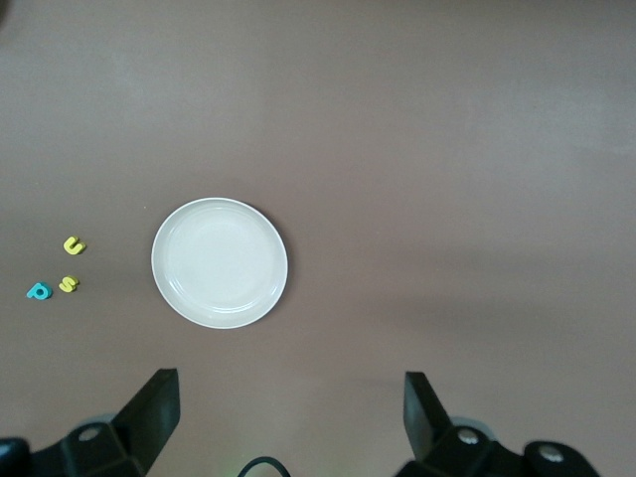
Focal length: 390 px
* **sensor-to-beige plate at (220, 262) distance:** 57.9 centimetres.
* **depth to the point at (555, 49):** 51.5 centimetres.
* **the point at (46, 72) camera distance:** 52.5 centimetres.
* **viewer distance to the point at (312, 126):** 53.9 centimetres.
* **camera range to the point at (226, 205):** 55.0 centimetres.
